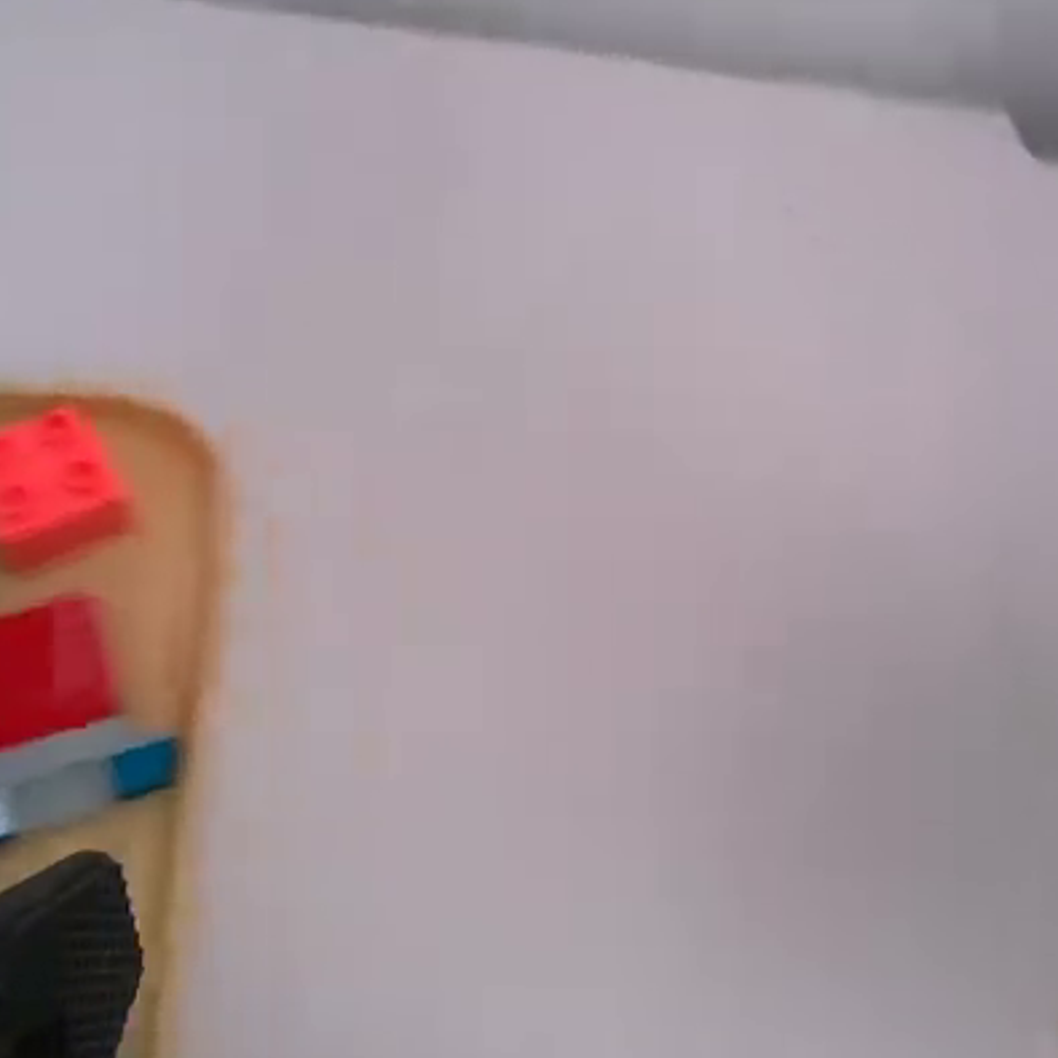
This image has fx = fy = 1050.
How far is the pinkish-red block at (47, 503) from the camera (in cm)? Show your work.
True size ~ 3.6 cm
Opposite edges: (13, 423), (69, 553)
Size in the image = sqrt((69 - 13)**2 + (553 - 423)**2) = 142 px
Depth = focal length * true size / size in the image = 1050 * 3.6 / 142 = 26.6 cm
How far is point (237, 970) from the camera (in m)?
0.236
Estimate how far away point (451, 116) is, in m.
0.390
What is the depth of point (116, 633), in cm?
26.4
